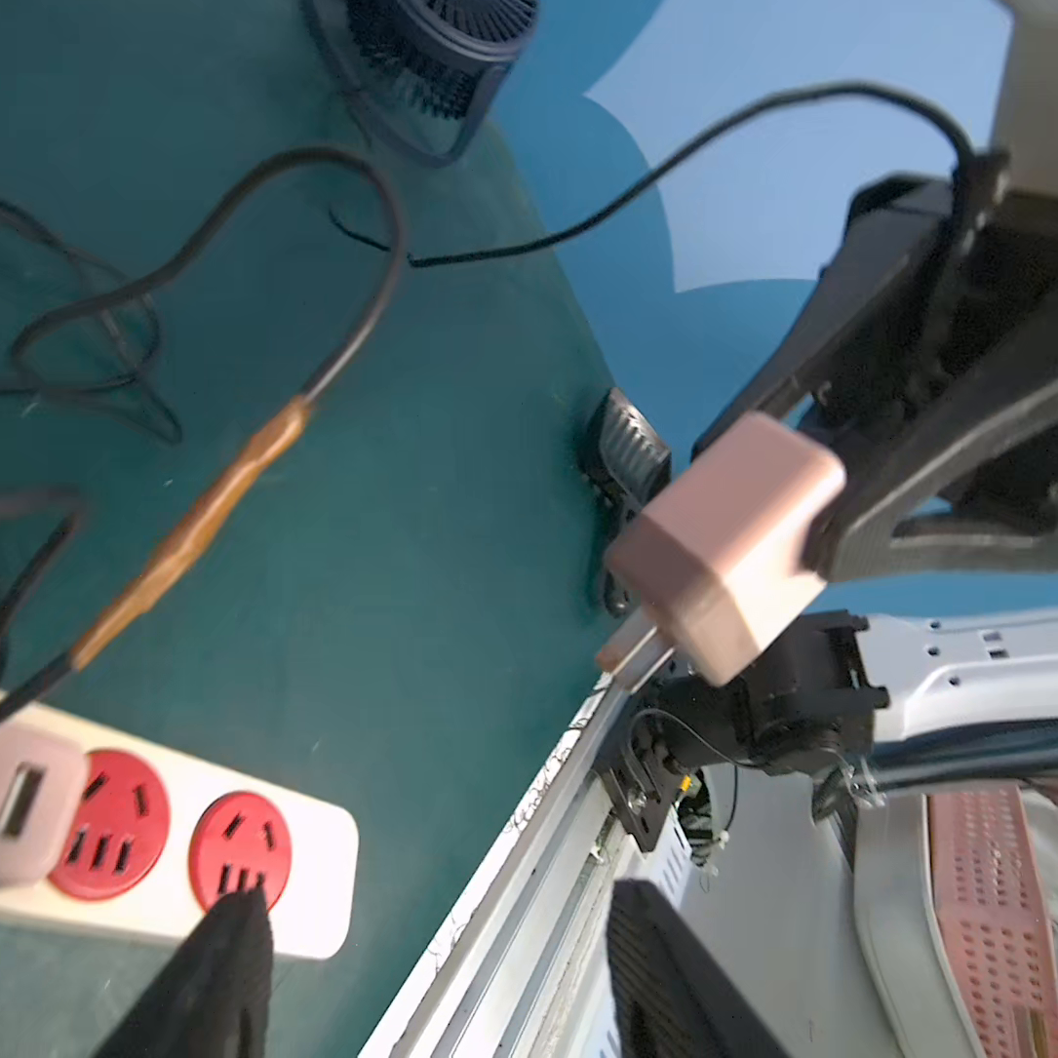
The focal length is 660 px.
(1) For the power strip at (157,909) to end up at the pink plug block at (710,552), does it shift right or left?
Solution: right
(2) If the gripper fingers can only open to 68 mm, is the pink plug block at (710,552) too wide to fit between them? Yes or no?
Solution: no
(3) When the power strip at (157,909) is moved over to the pink plug block at (710,552), does it end up farther from the camera or closer to it?
Solution: closer
(4) In screen terms, is the pink plug block at (710,552) up or down from the power strip at (157,909)?
Solution: up
